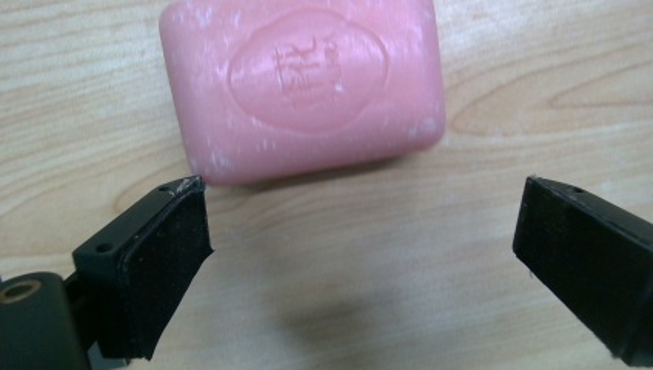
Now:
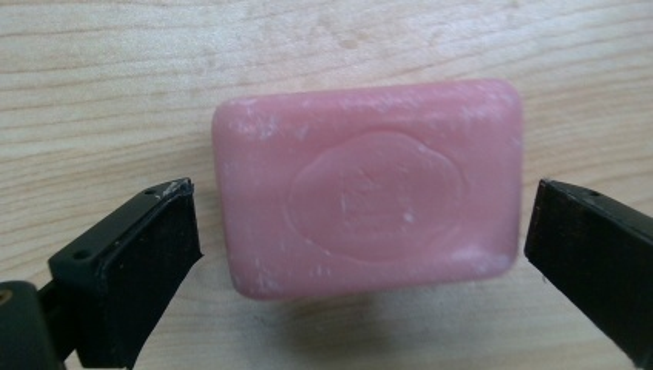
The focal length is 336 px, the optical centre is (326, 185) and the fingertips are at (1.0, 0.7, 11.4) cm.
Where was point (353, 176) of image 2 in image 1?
[285, 54]
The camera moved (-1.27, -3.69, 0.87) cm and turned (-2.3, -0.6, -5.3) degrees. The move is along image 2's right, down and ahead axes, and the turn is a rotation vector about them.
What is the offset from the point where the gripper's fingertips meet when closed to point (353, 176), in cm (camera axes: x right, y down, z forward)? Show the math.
In image 1: (285, 54)
Lens distortion: small
With the camera's turn undone = (285, 54) rotated by (2.3, 0.6, 5.3) degrees = (301, 35)
Parallax in y = 35 - 176 = -141 px
Pixels from centre = 35 - 185 = -150 px
Depth = (focal length * move down - pixels from centre * move ahead) / parallax = (336 * (-3.69) - (-150) * 0.87) / (-141) = (-1239.84 - (-130.5)) / (-141) = -1109.34 / (-141) = 7.9 cm
Right of the camera = (x - centre x) * depth / focal length = (353 - 326) * 7.9 / 336 = 0.6 cm
Down from the camera = (y - centre y) * depth / focal length = (176 - 185) * 7.9 / 336 = -0.2 cm
From the fingertips = (right, down, depth) - fingertips = (0.6, -0.2, 7.9) - (1.0, 0.7, 11.4) = (-0.4, -0.9, -3.5) cm
Is that point where the fingertips would close? no
